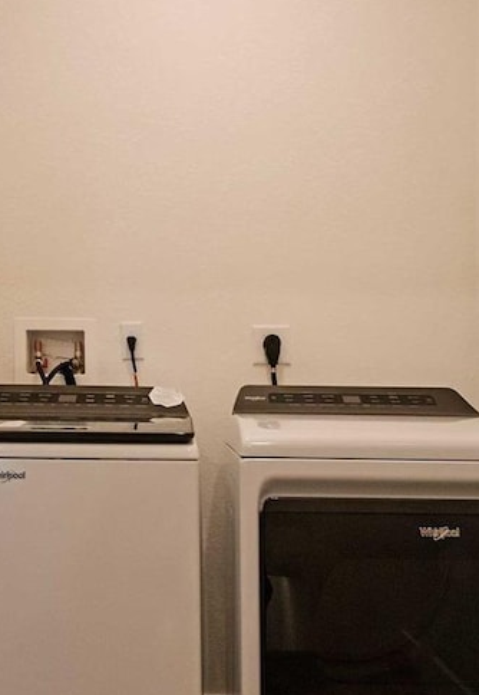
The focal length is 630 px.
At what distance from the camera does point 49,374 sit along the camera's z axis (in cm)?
159

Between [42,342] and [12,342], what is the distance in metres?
0.08

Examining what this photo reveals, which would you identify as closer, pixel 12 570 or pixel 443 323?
pixel 12 570

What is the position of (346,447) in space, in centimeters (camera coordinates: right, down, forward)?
(16, 15, 94)

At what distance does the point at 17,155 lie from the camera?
5.41 ft

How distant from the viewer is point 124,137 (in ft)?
5.44

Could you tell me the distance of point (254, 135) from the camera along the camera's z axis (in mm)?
1678

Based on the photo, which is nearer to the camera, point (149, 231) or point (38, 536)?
point (38, 536)

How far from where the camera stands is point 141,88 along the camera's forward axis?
1669mm

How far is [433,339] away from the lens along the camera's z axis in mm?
1687

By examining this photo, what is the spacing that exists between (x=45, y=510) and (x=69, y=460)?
3.3 inches

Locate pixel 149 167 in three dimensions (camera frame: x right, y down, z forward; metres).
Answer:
(-0.24, -0.46, 1.66)

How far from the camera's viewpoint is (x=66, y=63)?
1.67 metres

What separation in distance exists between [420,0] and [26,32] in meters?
1.02

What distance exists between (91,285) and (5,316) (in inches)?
9.5

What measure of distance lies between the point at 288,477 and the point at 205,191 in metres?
0.95

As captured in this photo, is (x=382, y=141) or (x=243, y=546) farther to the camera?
(x=382, y=141)

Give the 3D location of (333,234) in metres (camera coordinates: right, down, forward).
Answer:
(0.24, -0.28, 1.68)

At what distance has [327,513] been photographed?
3.07 ft

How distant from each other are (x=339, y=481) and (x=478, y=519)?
21cm

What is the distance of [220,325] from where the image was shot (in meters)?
1.64
